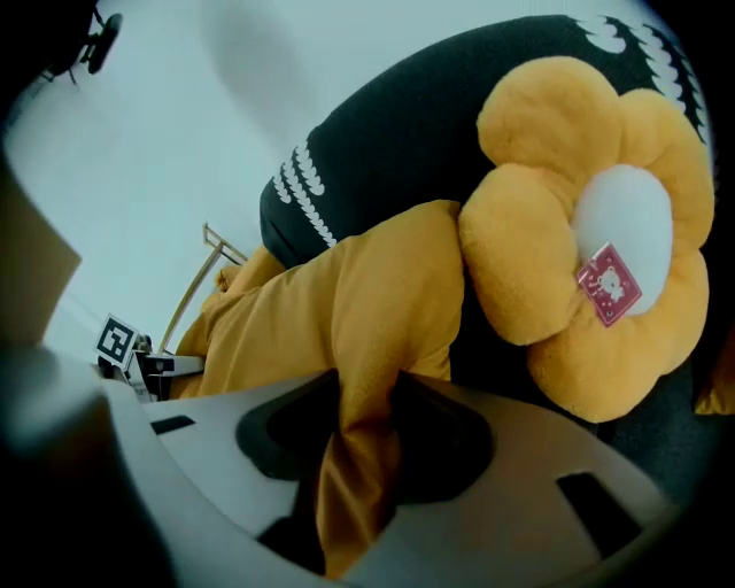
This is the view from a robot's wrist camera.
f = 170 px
[request] closer one? point (405, 176) / point (255, 260)
[reply] point (405, 176)
[request] Point (324, 136) vs point (319, 183), which is nearer the lens?
[reply] point (324, 136)
[request] Could you work out the distance between point (405, 176) and point (356, 187) (centimetres)? Round it. Just the number.
[reply] 9
[request] Let me check the distance from point (255, 260) to point (319, 183). Measure in centimetres. Round it. Just the number.
[reply] 36
